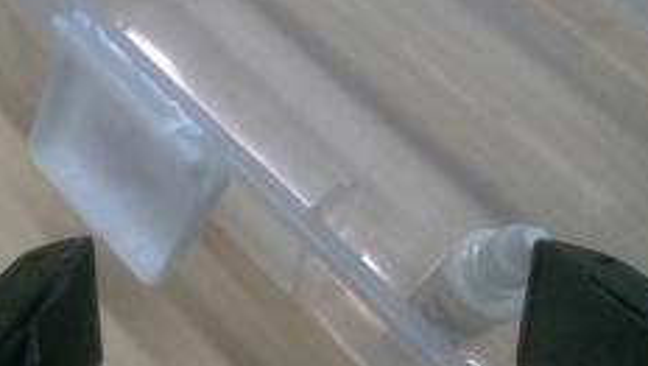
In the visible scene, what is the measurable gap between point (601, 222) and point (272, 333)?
145mm

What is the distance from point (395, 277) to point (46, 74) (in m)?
0.181

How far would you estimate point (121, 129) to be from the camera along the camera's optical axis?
0.178m

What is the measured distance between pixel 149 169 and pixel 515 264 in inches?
4.27

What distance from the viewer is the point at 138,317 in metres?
0.231

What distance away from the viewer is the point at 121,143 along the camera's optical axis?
180 mm

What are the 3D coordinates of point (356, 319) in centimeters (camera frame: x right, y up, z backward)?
(1.2, -5.4, -23.9)

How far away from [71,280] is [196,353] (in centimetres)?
15.6

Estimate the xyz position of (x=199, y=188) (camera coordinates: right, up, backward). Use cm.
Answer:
(-3.3, -0.2, -15.9)

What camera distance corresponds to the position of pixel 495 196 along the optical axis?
0.266 metres

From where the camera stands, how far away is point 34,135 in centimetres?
19.4

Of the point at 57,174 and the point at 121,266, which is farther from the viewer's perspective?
the point at 121,266

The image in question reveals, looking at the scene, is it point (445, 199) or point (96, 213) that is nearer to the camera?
point (96, 213)

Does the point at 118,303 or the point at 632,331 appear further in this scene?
the point at 118,303

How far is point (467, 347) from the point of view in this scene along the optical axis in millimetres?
239

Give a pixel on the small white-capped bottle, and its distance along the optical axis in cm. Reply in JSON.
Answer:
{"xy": [484, 280], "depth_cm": 18.7}

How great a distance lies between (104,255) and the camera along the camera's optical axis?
239 millimetres

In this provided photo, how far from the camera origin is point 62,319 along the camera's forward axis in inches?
3.06
